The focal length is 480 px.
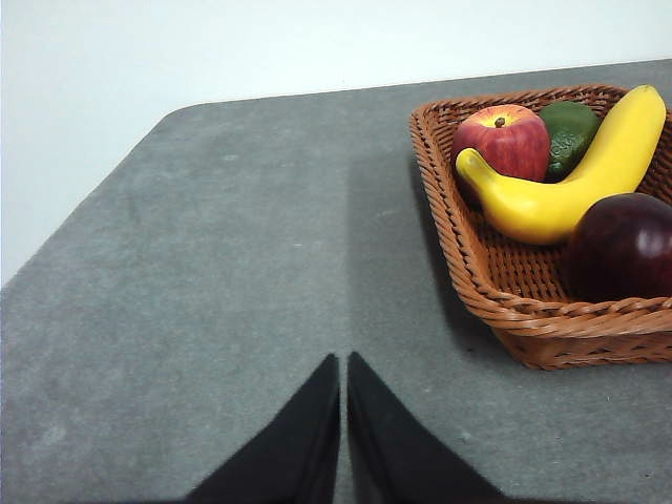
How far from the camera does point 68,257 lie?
0.390m

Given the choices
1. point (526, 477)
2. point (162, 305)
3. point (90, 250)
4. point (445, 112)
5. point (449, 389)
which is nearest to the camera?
point (526, 477)

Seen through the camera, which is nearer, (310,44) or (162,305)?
(162,305)

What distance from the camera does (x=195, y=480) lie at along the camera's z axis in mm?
222

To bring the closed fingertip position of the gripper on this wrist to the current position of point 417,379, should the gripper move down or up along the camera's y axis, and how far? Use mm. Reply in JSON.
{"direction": "down", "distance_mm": 39}

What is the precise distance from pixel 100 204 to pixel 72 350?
0.207m

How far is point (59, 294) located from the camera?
0.350 metres

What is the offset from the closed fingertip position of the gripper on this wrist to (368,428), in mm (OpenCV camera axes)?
(3, 2, -37)

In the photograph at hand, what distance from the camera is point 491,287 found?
0.717ft

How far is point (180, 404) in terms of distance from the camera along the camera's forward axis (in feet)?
0.845

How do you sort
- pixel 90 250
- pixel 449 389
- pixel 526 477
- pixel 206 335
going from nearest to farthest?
pixel 526 477
pixel 449 389
pixel 206 335
pixel 90 250

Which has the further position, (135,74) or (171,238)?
(135,74)

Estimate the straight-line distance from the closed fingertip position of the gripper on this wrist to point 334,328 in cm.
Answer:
17.3

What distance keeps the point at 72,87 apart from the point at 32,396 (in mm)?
568

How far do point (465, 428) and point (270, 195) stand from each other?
0.286m

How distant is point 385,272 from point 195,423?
0.156 meters

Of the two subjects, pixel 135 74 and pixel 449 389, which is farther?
pixel 135 74

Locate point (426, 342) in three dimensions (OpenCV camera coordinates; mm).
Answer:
(48, 52, 277)

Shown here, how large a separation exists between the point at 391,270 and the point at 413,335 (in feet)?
0.213

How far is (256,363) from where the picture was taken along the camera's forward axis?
0.277m

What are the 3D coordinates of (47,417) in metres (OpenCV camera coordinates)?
(-0.161, 0.089, 0.259)

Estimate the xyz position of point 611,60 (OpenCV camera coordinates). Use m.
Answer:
(0.382, -0.275, 0.684)

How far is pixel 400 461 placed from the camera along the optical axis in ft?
0.246

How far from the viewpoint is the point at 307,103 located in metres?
0.674

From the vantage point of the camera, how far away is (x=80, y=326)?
31.9 cm

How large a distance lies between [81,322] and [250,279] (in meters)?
0.114

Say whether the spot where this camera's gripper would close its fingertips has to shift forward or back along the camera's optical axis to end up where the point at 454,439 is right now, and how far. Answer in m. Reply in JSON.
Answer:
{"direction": "forward", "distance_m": 0.103}
